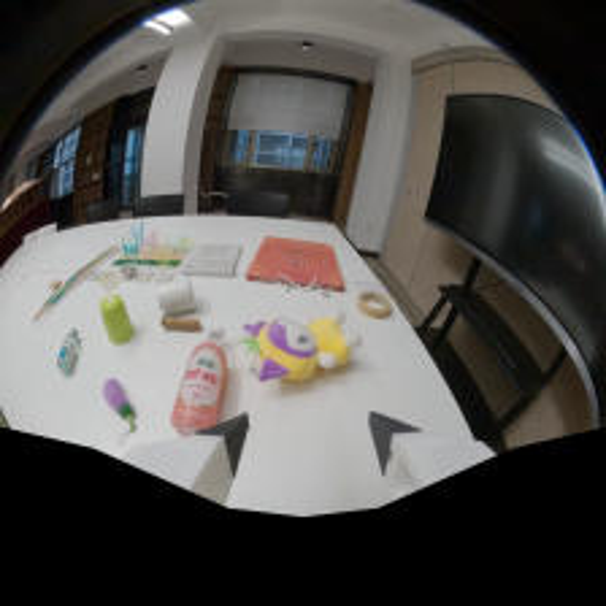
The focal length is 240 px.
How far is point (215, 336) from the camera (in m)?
0.420
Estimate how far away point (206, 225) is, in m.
1.093
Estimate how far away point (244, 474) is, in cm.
25.4
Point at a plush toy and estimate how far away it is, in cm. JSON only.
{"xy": [290, 350], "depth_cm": 36.9}
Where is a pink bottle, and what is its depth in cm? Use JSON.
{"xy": [198, 401], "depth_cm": 27.6}
